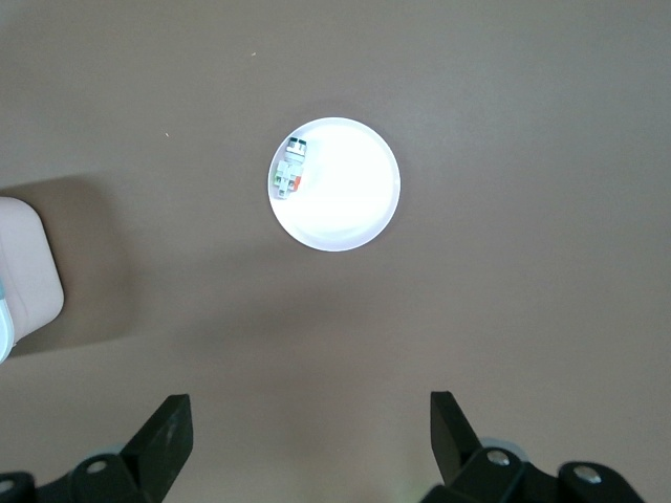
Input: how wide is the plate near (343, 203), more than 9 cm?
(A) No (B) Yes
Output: (B) Yes
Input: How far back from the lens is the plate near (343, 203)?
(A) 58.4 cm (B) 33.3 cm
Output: (A) 58.4 cm
